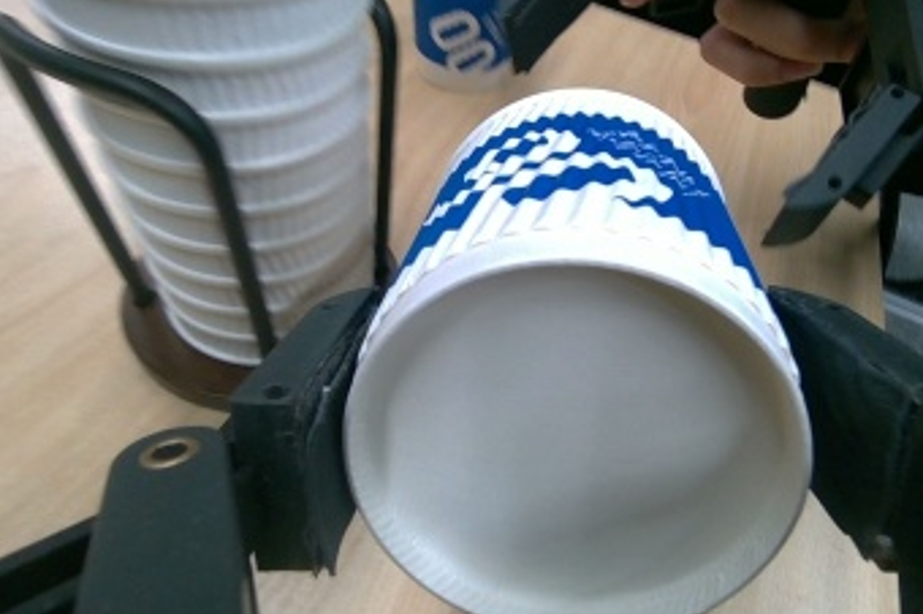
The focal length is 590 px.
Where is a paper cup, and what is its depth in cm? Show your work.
Position in the image: (579, 430)
Edges: (362, 353), (788, 353)
Span in the image = 788 - 362 = 426 px
Real span ≈ 4.7 cm
Distance = focal length · real span / span in the image = 590 · 4.7 / 426 = 6.5 cm
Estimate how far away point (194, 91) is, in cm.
13.5
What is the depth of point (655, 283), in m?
0.063
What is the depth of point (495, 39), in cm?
36.3
